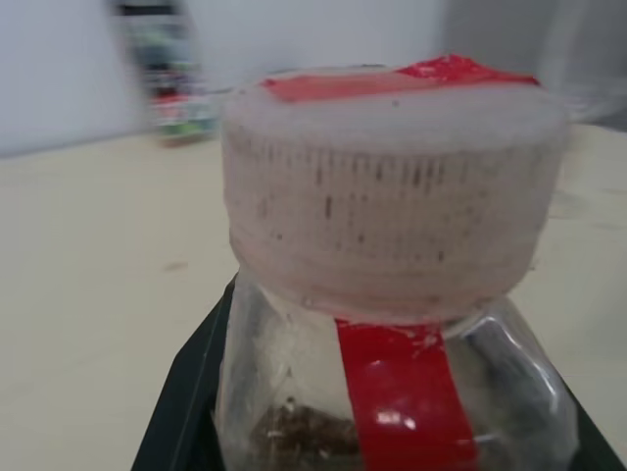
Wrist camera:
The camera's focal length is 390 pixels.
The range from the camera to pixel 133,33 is 46.5 cm.
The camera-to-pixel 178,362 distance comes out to 7.6 cm.
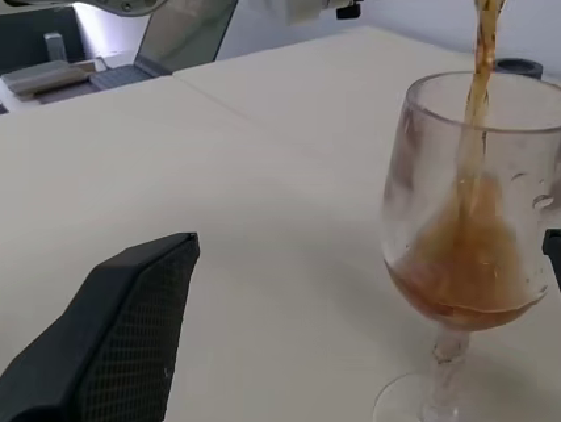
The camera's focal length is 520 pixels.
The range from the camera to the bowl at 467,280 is 17.7 cm.
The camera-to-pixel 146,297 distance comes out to 7.8 cm.
